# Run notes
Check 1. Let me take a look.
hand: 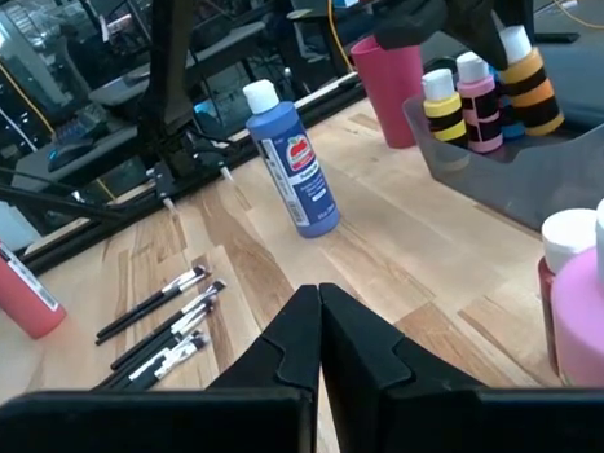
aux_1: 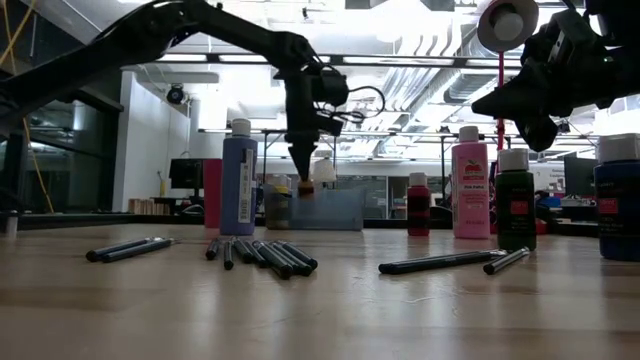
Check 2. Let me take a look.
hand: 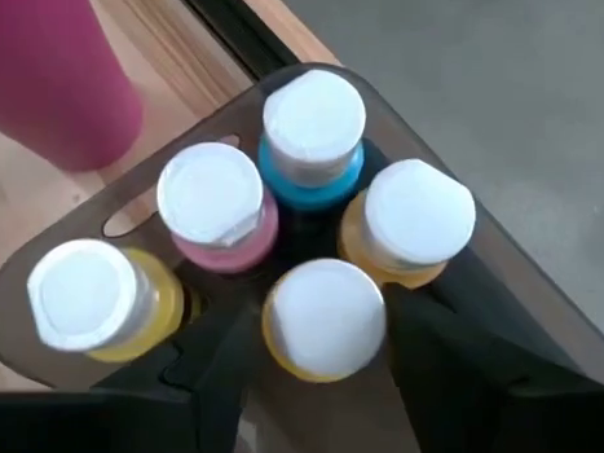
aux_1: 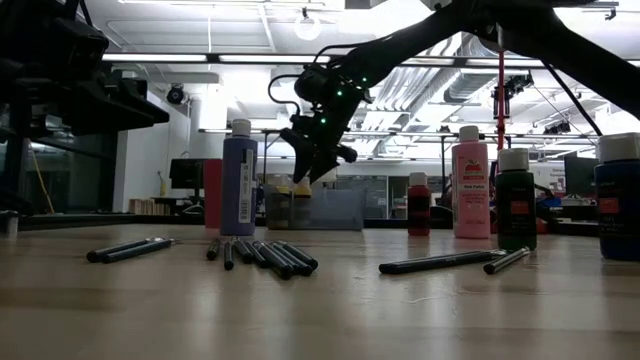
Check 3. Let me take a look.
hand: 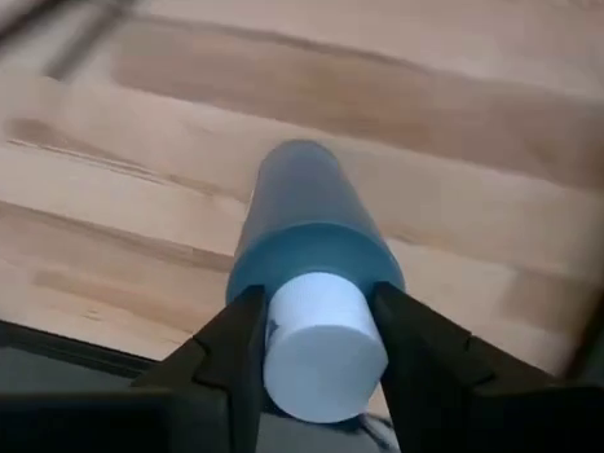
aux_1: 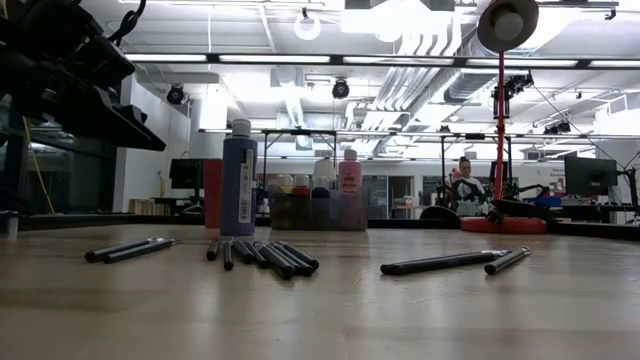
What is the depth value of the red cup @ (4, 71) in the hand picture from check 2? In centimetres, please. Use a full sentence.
The estimated depth of the red cup @ (4, 71) in the hand picture from check 2 from the camera is 13.3 centimetres.
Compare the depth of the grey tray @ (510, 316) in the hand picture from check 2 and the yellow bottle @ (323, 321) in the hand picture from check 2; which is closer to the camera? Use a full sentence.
Of the grey tray @ (510, 316) in the hand picture from check 2 and the yellow bottle @ (323, 321) in the hand picture from check 2, nearest the camera position is the yellow bottle.
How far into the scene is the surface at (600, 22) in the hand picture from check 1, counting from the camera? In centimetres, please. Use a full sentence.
Looking through the camera, the surface at (600, 22) in the hand picture from check 1 is about 295.2 centimetres away.
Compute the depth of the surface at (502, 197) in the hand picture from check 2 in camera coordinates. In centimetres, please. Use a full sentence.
The image puts the surface at (502, 197) in the hand picture from check 2 at a depth of 113.4 centimetres.
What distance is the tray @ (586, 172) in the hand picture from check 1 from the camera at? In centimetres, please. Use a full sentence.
The distance between the lens and the tray @ (586, 172) in the hand picture from check 1 is 29.1 centimetres.
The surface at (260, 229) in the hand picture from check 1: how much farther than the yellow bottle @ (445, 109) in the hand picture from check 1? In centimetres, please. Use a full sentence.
Taking the yellow bottle @ (445, 109) in the hand picture from check 1 as the reference, the surface at (260, 229) in the hand picture from check 1 is farther away by 10.8 centimetres.
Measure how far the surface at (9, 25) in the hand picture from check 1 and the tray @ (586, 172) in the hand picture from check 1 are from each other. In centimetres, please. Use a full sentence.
The estimated distance from the tray @ (586, 172) in the hand picture from check 1 to the surface at (9, 25) in the hand picture from check 1 is 402.5 centimetres.
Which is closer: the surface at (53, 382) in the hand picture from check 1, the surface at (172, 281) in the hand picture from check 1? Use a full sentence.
Between the surface at (53, 382) in the hand picture from check 1 and the surface at (172, 281) in the hand picture from check 1, the lens is nearest to the surface at (53, 382) in the hand picture from check 1.
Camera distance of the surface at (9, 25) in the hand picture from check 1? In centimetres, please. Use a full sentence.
The camera depth at the surface at (9, 25) in the hand picture from check 1 is 310.9 centimetres.
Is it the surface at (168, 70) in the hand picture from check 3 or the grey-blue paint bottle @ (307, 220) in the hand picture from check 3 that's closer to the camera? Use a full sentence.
The nearer to the camera, of the surface at (168, 70) in the hand picture from check 3 and the grey-blue paint bottle @ (307, 220) in the hand picture from check 3, is the grey-blue paint bottle @ (307, 220) in the hand picture from check 3.
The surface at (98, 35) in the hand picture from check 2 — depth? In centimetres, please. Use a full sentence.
The surface at (98, 35) in the hand picture from check 2 sits 16.6 centimetres from the camera.
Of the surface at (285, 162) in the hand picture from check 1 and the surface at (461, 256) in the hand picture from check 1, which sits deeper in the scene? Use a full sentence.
Between the surface at (285, 162) in the hand picture from check 1 and the surface at (461, 256) in the hand picture from check 1, the one lying at greater depth is the surface at (285, 162) in the hand picture from check 1.
